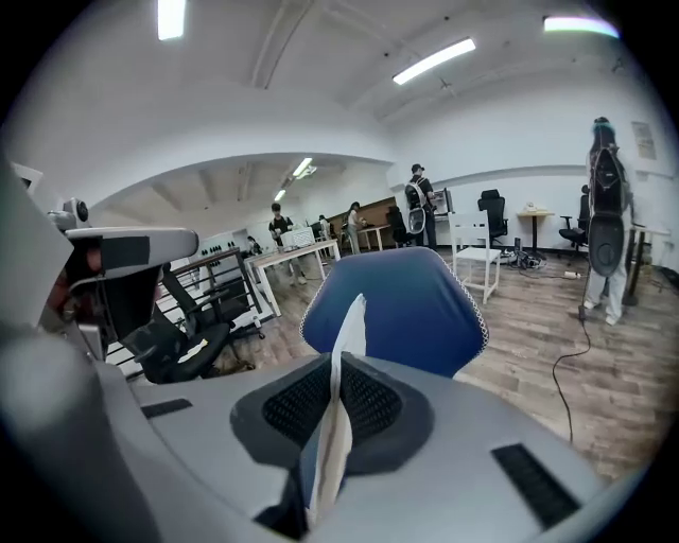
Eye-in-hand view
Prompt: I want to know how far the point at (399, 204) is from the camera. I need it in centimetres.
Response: Around 341.8 centimetres

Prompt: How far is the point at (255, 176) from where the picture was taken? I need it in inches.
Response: Around 162.2 inches

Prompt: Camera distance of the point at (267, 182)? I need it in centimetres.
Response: Around 508.6 centimetres

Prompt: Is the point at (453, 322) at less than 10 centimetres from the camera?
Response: Nope

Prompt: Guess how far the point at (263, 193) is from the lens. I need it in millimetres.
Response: Around 5522 millimetres

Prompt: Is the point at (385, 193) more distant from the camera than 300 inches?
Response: Nope

